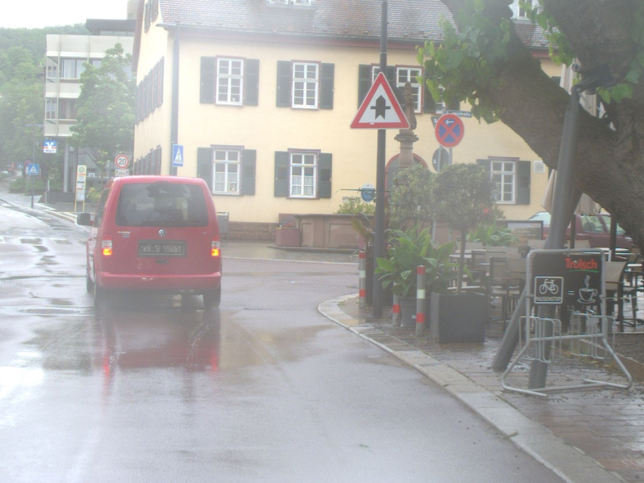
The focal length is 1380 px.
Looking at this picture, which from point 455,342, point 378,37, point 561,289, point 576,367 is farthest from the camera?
point 378,37

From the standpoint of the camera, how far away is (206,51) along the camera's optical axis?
46806mm

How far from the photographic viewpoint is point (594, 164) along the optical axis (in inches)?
448

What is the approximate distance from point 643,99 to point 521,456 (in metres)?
3.40

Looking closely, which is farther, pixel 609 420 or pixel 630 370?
pixel 630 370

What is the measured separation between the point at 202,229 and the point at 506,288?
4.05 m

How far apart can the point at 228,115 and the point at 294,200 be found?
3.69 metres

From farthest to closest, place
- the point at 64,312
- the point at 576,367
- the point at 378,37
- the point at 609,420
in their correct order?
the point at 378,37 → the point at 64,312 → the point at 576,367 → the point at 609,420

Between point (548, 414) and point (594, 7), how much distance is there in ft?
10.9

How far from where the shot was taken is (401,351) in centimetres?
1400

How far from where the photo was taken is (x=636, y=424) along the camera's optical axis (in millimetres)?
9866

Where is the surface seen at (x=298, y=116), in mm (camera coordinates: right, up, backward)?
(-817, 4281, -47533)

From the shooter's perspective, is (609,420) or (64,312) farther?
(64,312)

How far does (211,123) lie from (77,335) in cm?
2940

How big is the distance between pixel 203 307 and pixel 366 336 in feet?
13.1

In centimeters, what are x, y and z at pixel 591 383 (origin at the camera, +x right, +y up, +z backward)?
(224, -117, -1153)

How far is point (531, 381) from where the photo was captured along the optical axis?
11.8 m

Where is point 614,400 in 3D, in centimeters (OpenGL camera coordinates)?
(224, -121, -1062)

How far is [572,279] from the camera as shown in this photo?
434 inches

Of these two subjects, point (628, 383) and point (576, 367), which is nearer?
point (628, 383)

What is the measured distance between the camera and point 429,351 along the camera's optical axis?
13931 mm

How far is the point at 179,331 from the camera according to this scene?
1827 cm

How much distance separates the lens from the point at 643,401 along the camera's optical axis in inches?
419
